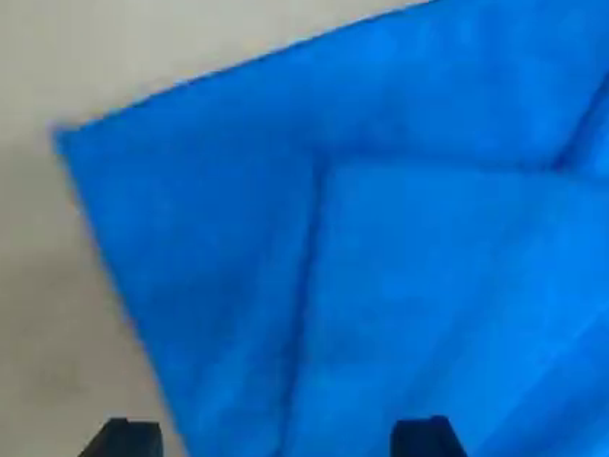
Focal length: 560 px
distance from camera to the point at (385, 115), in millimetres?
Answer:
255 millimetres.
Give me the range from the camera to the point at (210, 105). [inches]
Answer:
9.7 inches.
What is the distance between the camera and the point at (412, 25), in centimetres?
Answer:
24.7 centimetres.
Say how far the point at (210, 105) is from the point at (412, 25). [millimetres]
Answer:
94 millimetres.
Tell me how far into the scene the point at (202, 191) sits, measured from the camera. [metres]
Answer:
0.257 metres.
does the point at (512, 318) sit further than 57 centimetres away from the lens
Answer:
No.
